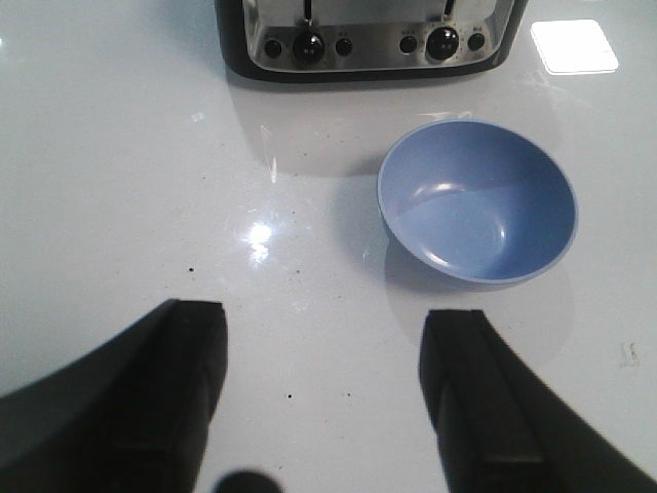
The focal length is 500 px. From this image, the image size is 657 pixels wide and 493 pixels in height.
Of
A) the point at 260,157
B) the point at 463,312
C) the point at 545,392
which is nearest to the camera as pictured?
the point at 545,392

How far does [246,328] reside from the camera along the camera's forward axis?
34.9cm

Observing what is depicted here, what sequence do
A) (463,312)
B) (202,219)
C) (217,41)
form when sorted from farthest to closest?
(217,41) > (202,219) > (463,312)

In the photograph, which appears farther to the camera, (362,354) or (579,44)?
(579,44)

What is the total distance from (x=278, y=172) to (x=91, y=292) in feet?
0.548

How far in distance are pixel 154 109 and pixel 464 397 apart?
43.0 centimetres

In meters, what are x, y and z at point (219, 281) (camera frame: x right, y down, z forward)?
(-0.080, 0.042, 0.366)

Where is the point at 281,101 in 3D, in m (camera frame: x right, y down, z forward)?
(-0.044, -0.112, 0.462)

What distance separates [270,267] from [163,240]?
8.5 centimetres

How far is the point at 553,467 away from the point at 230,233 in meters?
0.336

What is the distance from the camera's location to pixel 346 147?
17.12 inches

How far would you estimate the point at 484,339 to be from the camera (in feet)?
0.326

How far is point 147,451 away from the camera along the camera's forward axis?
0.075 metres

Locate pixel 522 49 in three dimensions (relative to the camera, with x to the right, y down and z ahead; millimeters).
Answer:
(192, -173, 506)

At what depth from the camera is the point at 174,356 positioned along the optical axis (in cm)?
9.4

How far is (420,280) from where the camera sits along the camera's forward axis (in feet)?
1.221

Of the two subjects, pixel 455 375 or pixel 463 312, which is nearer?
pixel 455 375

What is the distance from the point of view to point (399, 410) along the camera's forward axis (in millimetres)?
324

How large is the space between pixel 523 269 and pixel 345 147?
6.99 inches

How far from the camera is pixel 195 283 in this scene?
36.5 centimetres

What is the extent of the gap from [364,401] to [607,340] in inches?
6.84

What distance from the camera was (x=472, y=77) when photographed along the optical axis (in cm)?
48.3

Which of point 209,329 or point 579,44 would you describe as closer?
point 209,329
